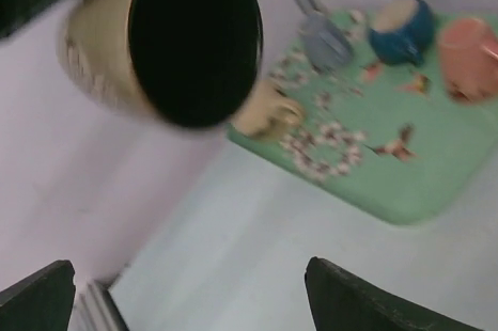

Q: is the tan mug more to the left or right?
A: left
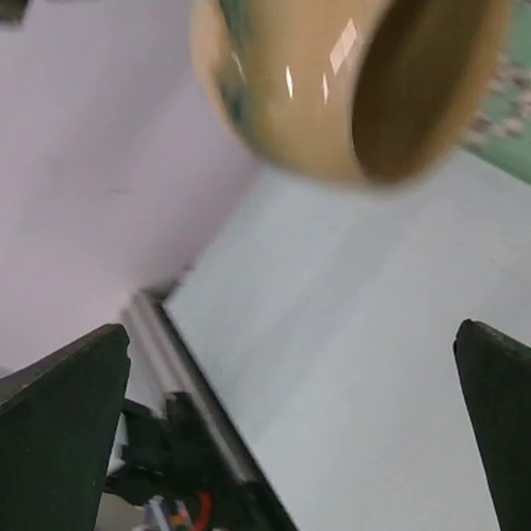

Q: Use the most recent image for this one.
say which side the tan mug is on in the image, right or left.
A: right
